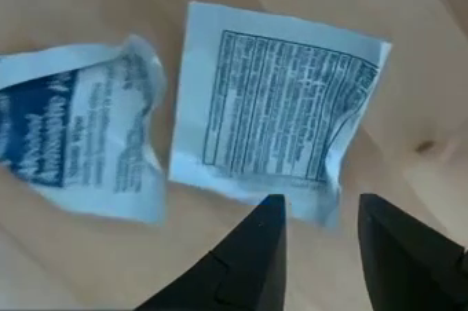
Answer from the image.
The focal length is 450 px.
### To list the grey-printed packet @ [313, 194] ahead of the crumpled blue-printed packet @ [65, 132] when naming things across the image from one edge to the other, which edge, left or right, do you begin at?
right

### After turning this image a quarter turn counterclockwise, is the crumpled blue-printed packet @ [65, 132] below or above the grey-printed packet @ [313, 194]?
below

